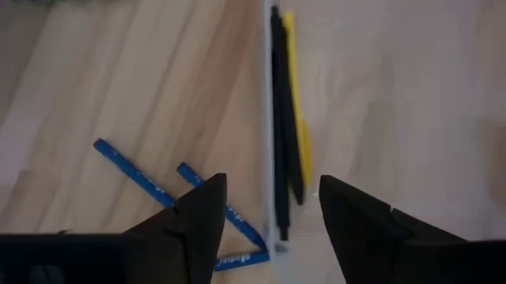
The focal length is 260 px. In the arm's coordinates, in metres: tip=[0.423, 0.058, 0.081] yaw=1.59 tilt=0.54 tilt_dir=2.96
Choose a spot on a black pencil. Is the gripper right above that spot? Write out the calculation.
Black pencil: pixel (278, 125)
Where the gripper would land: (254, 189)
Offset right in the picture ≈ 0.017 m
Offset up in the picture ≈ 0.049 m
Picture right, in the arm's axes = (cos(yaw), sin(yaw)) = (cos(1.59), sin(1.59)) = (-0.019, 1.000)
Picture up, in the arm's axes = (-sin(yaw), cos(yaw)) = (-1.000, -0.019)
Move = offset right × picture right + offset up × picture up = 0.017 × (-0.019, 1.000) + 0.049 × (-1.000, -0.019) = (-0.049, 0.016) m
Goal = tip + move = (0.423, 0.058) + (-0.049, 0.016) = (0.374, 0.074) m
Distance to move = √((-0.049)² + 0.016²) = 0.052 m
Lined up (within 0.02 m)? 0.052 ≥ 0.02, so no
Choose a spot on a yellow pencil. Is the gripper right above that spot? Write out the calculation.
Yellow pencil: pixel (298, 118)
Where the gripper would land: (254, 189)
Offset right in the picture ≈ 0.034 m
Offset up in the picture ≈ 0.056 m
Picture right, in the arm's axes = (cos(yaw), sin(yaw)) = (cos(1.59), sin(1.59)) = (-0.019, 1.000)
Picture up, in the arm's axes = (-sin(yaw), cos(yaw)) = (-1.000, -0.019)
Move = offset right × picture right + offset up × picture up = 0.034 × (-0.019, 1.000) + 0.056 × (-1.000, -0.019) = (-0.057, 0.033) m
Goal = tip + move = (0.423, 0.058) + (-0.057, 0.033) = (0.366, 0.091) m
Distance to move = √((-0.057)² + 0.033²) = 0.066 m
Lined up (within 0.02 m)? 0.066 ≥ 0.02, so no
